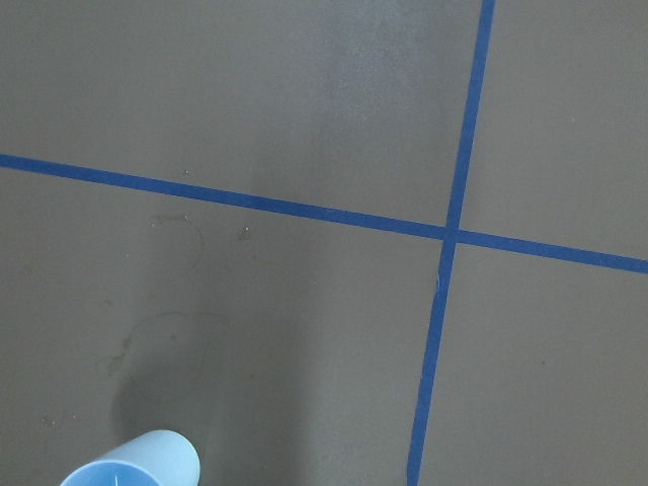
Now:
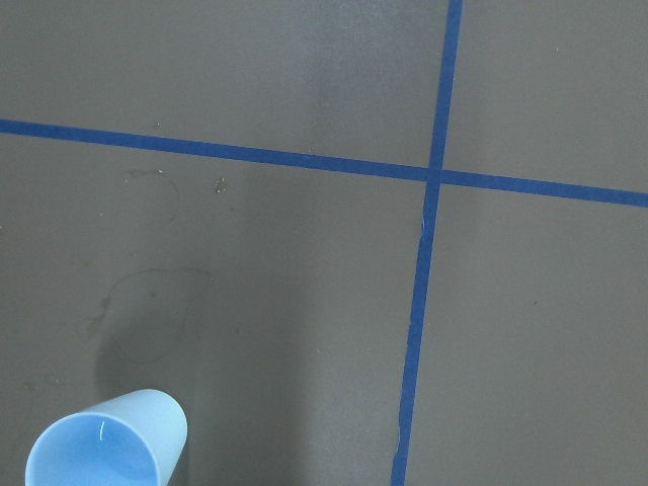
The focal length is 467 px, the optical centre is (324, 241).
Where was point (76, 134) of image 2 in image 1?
[107, 177]
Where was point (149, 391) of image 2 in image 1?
[164, 432]
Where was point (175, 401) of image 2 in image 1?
[189, 443]
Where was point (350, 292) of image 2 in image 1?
[365, 343]
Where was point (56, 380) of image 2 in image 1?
[73, 416]
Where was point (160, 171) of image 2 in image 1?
[186, 217]
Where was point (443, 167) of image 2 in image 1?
[460, 227]
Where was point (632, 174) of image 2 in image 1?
[640, 243]
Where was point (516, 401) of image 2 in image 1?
[522, 458]
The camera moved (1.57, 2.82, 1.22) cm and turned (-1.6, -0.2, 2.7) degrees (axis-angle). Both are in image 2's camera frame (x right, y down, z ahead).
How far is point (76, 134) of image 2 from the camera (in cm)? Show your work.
Match in image 1: (107, 177)
Lens distortion: small
With the camera's turn undone = (107, 177) rotated by (1.6, 0.2, -2.7) degrees = (105, 174)
Parallax in y = 174 - 134 = 40 px
Pixels from centre = 174 - 241 = -67 px
Depth = (focal length · move down - pixels from centre · move ahead) / parallax = (467 · 2.82 - (-67) · 1.22) / 40 = (1316.94 - (-81.74)) / 40 = 1398.68 / 40 = 35.0 cm
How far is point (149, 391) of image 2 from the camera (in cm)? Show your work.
Match in image 1: (164, 432)
Lens distortion: small
With the camera's turn undone = (164, 432) rotated by (1.6, 0.2, -2.7) degrees = (176, 424)
Parallax in y = 424 - 391 = 33 px
Pixels from centre = 424 - 241 = 183 px
Depth = (focal length · move down - pixels from centre · move ahead) / parallax = (467 · 2.82 - 183 · 1.22) / 33 = (1316.94 - 223.26) / 33 = 1093.68 / 33 = 33.1 cm
